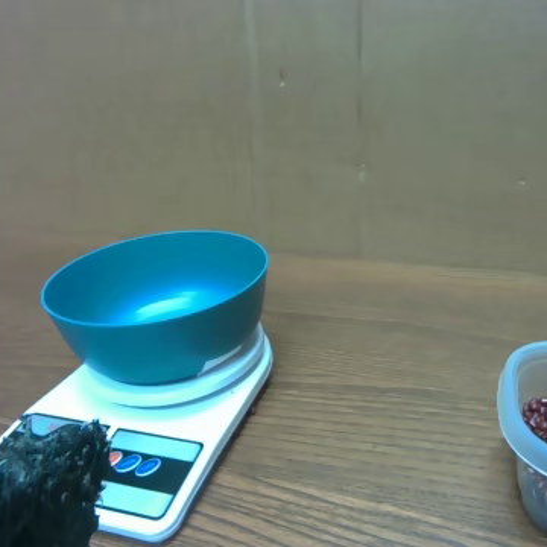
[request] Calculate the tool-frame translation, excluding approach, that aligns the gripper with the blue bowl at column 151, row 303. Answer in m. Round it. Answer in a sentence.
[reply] The in-plane displacement from the gripper axis to the blue bowl at column 151, row 303 amounts to 0.18m to the left and 0.14m down.
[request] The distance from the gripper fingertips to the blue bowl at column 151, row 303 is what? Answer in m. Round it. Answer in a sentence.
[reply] The gap between the jaw tips and the blue bowl is about 0.40m.
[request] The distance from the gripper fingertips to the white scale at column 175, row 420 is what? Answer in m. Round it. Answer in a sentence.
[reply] The gap between the jaw tips and the white scale is about 0.29m.
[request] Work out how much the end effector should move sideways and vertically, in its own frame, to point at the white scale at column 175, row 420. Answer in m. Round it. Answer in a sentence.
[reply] In the tool frame, pointing the fingers straight at the white scale at column 175, row 420 calls for a shift of 0.12m to the left and 0.17m down.
